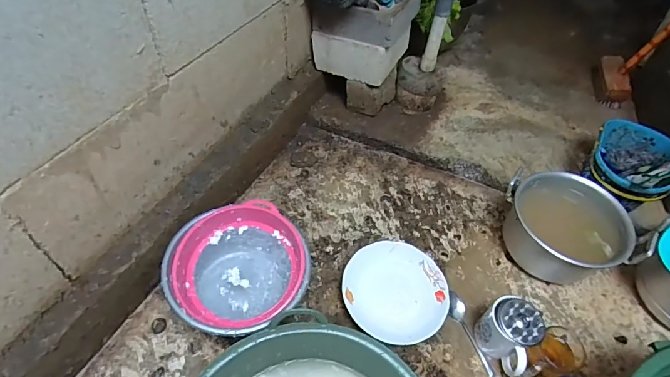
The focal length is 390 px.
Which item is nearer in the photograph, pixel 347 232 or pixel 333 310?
pixel 333 310

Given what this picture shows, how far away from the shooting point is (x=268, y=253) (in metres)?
0.710

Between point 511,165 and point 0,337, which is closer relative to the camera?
point 0,337

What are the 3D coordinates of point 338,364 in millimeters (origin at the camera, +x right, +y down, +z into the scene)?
(5, 269, 591)

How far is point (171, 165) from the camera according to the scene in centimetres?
66.3

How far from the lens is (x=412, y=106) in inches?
39.98

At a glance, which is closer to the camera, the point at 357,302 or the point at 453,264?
the point at 357,302

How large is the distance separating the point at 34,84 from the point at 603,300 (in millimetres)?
980

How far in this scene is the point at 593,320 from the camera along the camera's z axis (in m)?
0.733

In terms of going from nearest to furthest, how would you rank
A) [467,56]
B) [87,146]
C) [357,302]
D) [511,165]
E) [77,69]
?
[77,69], [87,146], [357,302], [511,165], [467,56]

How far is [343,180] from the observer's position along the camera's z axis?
911 mm

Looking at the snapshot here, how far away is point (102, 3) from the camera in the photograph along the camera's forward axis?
448mm

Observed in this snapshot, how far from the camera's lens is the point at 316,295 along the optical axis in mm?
735

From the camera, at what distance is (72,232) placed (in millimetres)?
532

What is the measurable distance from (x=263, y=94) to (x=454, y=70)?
0.630m

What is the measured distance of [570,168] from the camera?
3.112 ft

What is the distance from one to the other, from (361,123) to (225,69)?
392 millimetres

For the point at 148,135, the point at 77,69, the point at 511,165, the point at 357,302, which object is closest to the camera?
the point at 77,69

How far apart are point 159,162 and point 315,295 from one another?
36.4cm

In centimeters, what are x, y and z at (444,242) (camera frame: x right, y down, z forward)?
(23.5, 11.6, 82.6)

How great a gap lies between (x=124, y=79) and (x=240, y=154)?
28.8 centimetres

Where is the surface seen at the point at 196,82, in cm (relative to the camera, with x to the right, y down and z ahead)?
(-22.8, -17.4, 63.8)

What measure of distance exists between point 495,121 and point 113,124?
0.911 m
